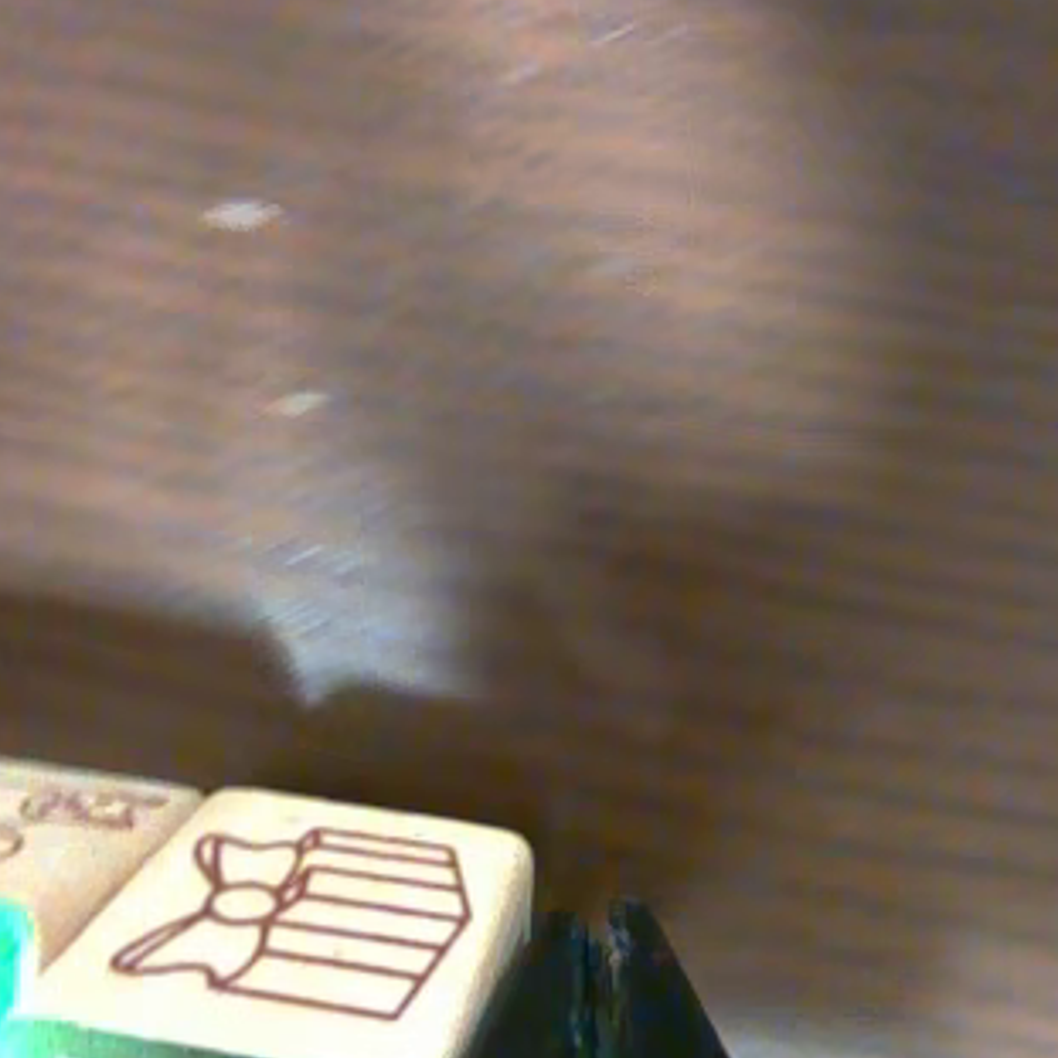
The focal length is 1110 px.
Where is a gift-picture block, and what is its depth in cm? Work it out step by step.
Location: (243, 1029)
Opposite edges: (28, 1000), (484, 1000)
Apparent size = 484 − 28 = 456 px
Physical size ≈ 3.0 cm
Distance = focal length × physical size / apparent size = 1110 × 3.0 / 456 = 7.3 cm
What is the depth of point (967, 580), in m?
0.098
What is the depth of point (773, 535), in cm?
9.9
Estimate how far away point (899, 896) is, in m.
0.101
